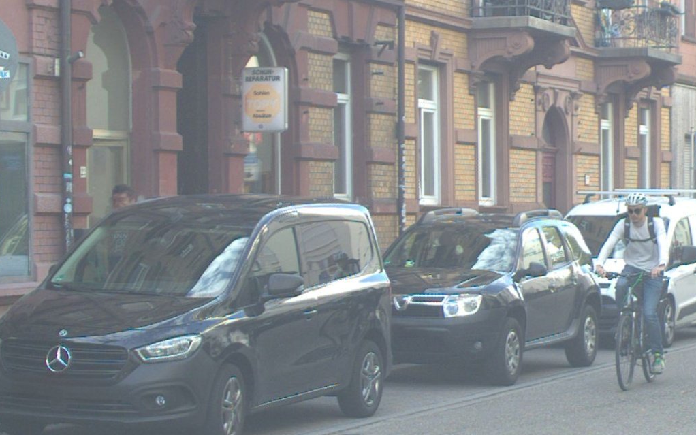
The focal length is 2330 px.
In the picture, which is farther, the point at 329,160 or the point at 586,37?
the point at 586,37

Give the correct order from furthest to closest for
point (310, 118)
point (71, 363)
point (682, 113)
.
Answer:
point (682, 113) > point (310, 118) > point (71, 363)

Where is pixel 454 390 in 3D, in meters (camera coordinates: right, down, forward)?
(1.01, 1.63, 22.07)

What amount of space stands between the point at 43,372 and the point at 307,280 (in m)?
2.26

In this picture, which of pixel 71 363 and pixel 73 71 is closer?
pixel 71 363

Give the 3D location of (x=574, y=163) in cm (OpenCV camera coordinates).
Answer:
(390, -93, 4011)

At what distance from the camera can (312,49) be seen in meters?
29.2

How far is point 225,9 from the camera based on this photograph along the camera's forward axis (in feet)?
88.1

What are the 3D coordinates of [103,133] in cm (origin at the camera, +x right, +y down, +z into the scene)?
(-252, -86, 2424)

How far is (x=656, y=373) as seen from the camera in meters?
21.9

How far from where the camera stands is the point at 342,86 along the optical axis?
3033 centimetres

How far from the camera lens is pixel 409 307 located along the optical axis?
2211cm

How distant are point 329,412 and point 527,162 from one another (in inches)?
703

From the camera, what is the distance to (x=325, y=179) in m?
29.6

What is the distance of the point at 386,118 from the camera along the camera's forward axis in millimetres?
31905

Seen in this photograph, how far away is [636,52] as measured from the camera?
41.2m

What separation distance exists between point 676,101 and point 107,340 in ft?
99.2

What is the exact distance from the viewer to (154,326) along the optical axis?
16573mm

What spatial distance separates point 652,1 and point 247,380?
83.9 ft

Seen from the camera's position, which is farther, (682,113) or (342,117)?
(682,113)

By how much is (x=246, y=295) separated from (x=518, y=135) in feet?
66.5

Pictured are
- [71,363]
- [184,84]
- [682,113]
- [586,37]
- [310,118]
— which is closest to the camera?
[71,363]

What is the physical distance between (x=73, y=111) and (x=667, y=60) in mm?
19092
